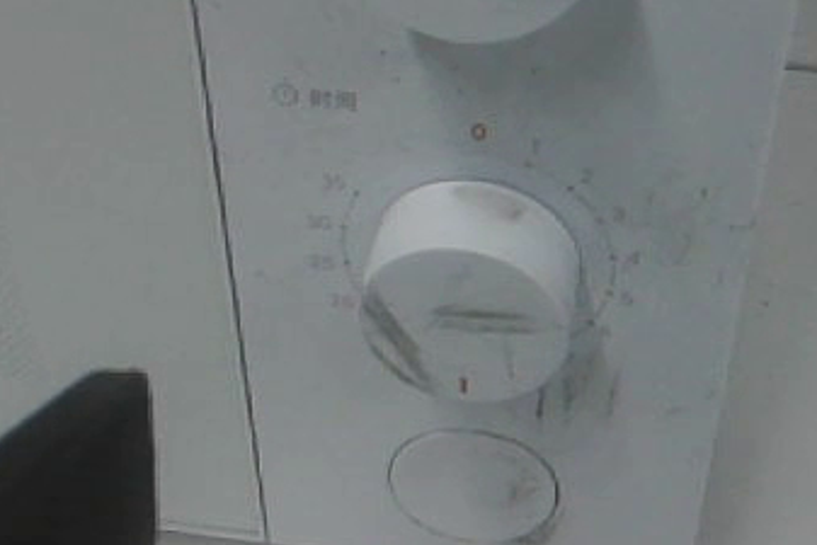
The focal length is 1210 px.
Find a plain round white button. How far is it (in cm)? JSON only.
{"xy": [473, 485], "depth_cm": 24.9}
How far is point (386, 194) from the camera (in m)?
0.207
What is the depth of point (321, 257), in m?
0.218
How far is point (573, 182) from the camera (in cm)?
20.1
